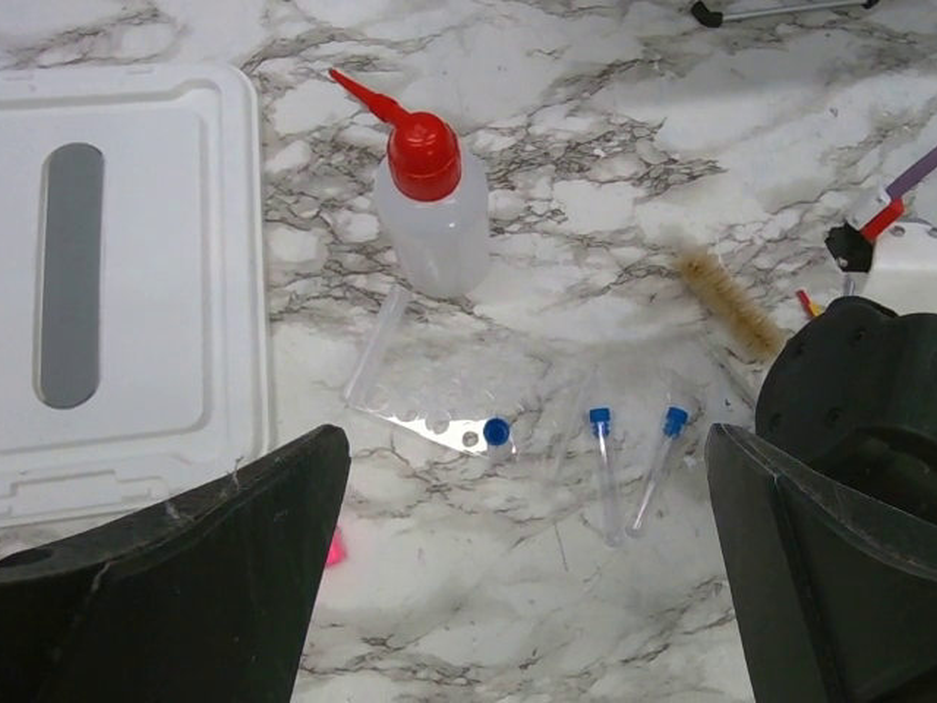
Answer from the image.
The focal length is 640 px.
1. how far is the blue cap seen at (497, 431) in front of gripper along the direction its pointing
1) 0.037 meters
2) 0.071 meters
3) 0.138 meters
3
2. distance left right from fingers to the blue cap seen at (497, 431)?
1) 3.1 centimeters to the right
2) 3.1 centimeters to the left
2
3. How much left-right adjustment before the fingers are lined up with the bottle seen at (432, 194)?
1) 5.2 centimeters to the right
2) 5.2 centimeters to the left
2
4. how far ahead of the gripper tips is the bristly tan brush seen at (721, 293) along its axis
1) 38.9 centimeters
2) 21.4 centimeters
2
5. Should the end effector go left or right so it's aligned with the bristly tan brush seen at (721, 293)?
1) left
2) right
2
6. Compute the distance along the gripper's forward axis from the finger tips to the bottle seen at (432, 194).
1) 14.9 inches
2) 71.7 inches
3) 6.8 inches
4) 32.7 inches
3
